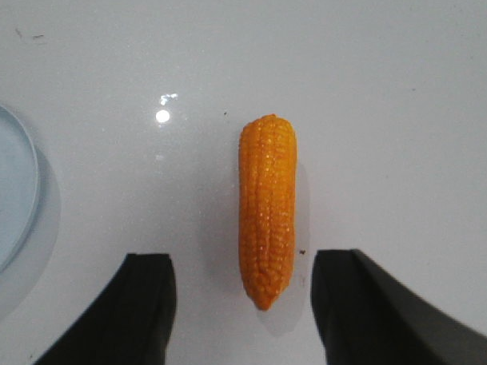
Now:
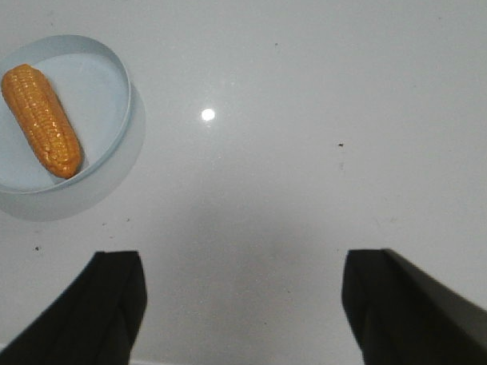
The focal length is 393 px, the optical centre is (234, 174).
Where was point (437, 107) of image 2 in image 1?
[410, 204]
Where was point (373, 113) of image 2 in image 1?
[338, 209]
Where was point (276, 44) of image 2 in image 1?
[224, 113]
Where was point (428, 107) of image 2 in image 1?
[400, 204]
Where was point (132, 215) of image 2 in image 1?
[36, 343]
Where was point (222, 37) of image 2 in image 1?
[160, 101]
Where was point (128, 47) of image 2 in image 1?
[41, 107]
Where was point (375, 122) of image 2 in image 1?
[340, 221]
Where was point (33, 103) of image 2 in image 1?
out of view
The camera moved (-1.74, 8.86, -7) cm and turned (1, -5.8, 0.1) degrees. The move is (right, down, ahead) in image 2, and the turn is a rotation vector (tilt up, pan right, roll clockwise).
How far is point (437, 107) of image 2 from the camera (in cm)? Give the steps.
Match in image 1: (410, 204)
Lens distortion: small
With the camera's turn undone = (410, 204) rotated by (-1, 5.8, -0.1) degrees = (461, 212)
Parallax in y = 212 - 107 = 105 px
Pixels from centre = 212 - 174 = 38 px
Depth = (focal length · move down - pixels from centre · move ahead) / parallax = (393 · 8.86 - 38 · (-7)) / 105 = (3481.98 - (-266)) / 105 = 3747.98 / 105 = 35.7 cm
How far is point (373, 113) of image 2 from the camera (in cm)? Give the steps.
Match in image 1: (338, 209)
Lens distortion: small
With the camera's turn undone = (338, 209) rotated by (-1, 5.8, -0.1) degrees = (382, 217)
Parallax in y = 217 - 113 = 104 px
Pixels from centre = 217 - 174 = 43 px
Depth = (focal length · move down - pixels from centre · move ahead) / parallax = (393 · 8.86 - 43 · (-7)) / 104 = (3481.98 - (-301)) / 104 = 3782.98 / 104 = 36.4 cm
